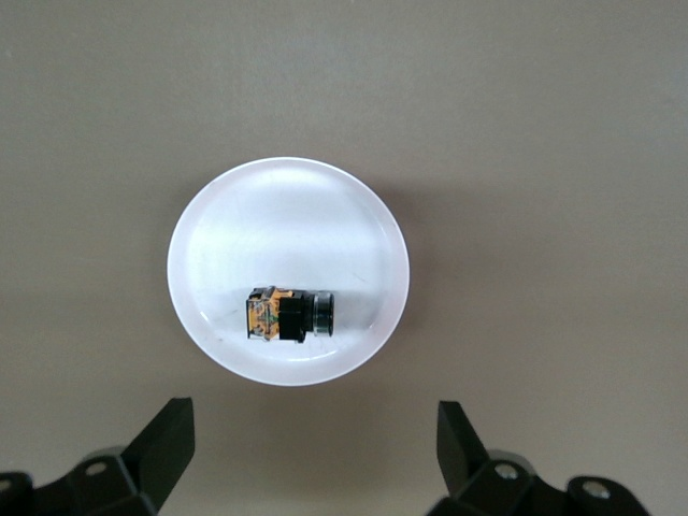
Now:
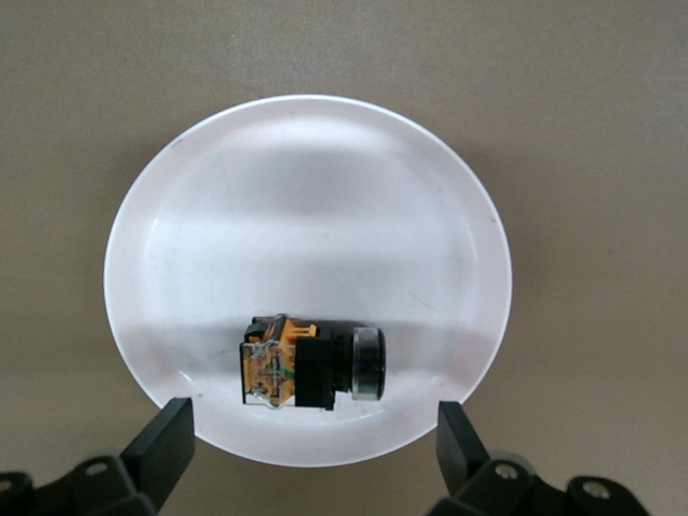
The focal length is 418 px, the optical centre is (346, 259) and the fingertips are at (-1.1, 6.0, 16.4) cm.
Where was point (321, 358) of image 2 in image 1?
[295, 310]
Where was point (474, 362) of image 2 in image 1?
[392, 314]
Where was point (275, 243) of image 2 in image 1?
[268, 241]
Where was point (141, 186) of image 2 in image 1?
[190, 209]
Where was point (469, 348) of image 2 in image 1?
[388, 306]
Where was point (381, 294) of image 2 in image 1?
[333, 273]
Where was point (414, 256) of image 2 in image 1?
[353, 249]
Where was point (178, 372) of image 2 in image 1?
[208, 324]
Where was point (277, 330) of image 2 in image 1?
[269, 293]
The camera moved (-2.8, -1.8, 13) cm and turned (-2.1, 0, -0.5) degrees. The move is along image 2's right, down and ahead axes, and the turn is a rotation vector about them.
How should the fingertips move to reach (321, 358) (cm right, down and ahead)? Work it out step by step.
Match in image 1: (295, 310)
Lens distortion: small
Corrected for the turn = (295, 310) rotated by (2.1, 0, 0.5) degrees = (295, 294)
Parallax in y = 294 - 358 = -64 px
Pixels from centre = 294 - 259 = 35 px
Depth = (focal length * move down - pixels from centre * move ahead) / parallax = (418 * (-1.8) - 35 * 13) / (-64) = (-752.4 - 455) / (-64) = -1207.4 / (-64) = 18.9 cm
Right of the camera = (x - centre x) * depth / focal length = (321 - 346) * 18.9 / 418 = -1.1 cm
Down from the camera = (y - centre y) * depth / focal length = (358 - 259) * 18.9 / 418 = 4.5 cm
From the fingertips = (right, down, depth) - fingertips = (-1.1, 4.5, 18.9) - (-1.1, 6.0, 16.4) = (0.0, -1.5, 2.5) cm
Between the fingers? no
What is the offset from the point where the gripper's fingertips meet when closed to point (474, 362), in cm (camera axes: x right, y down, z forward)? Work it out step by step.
Match in image 1: (392, 314)
Lens distortion: small
Corrected for the turn = (392, 314) rotated by (2.1, 0, 0.5) degrees = (391, 299)
Parallax in x = 391 - 474 = -83 px
Pixels from centre = 391 - 346 = 45 px
Depth = (focal length * move right - pixels from centre * move ahead) / parallax = (418 * (-2.8) - 45 * 13) / (-83) = (-1170.4 - 585) / (-83) = -1755.4 / (-83) = 21.1 cm
Right of the camera = (x - centre x) * depth / focal length = (474 - 346) * 21.1 / 418 = 6.5 cm
Down from the camera = (y - centre y) * depth / focal length = (362 - 259) * 21.1 / 418 = 5.2 cm
From the fingertips = (right, down, depth) - fingertips = (6.5, 5.2, 21.1) - (-1.1, 6.0, 16.4) = (7.6, -0.8, 4.7) cm
Between the fingers? no
